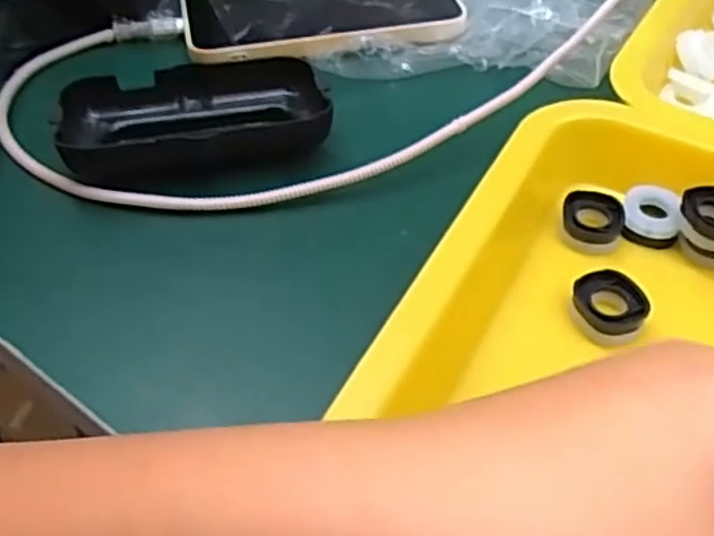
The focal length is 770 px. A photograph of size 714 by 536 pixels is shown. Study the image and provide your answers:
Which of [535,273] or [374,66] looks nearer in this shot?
[535,273]

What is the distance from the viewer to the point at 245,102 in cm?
34.8

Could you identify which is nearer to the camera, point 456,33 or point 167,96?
point 167,96

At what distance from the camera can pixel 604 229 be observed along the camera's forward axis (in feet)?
0.988

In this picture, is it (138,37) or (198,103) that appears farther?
(138,37)

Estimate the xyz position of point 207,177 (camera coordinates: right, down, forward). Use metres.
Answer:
(-0.063, -0.039, 0.331)

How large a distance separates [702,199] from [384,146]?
158 millimetres

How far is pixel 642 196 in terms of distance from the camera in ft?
1.002

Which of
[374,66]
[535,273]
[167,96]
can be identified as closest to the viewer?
[535,273]

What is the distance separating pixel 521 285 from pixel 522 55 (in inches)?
5.75

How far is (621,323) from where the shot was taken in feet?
0.885

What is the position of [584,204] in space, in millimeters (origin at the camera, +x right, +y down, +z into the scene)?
(92, -26, 305)

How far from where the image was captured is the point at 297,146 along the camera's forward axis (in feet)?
1.105

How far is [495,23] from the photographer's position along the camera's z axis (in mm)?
393

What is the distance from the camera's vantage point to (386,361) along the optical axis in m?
0.232

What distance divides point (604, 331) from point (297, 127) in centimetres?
15.3

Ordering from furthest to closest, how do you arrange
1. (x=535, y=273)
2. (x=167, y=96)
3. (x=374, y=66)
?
(x=374, y=66), (x=167, y=96), (x=535, y=273)

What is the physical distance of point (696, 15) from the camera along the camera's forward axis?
0.408 meters

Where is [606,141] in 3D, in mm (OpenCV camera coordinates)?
(102, -52, 308)

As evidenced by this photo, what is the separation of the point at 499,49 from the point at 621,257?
0.147 m

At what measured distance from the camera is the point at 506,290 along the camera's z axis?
0.283 m

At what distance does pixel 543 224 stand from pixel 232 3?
317 millimetres

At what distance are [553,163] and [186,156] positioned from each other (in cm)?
15.0
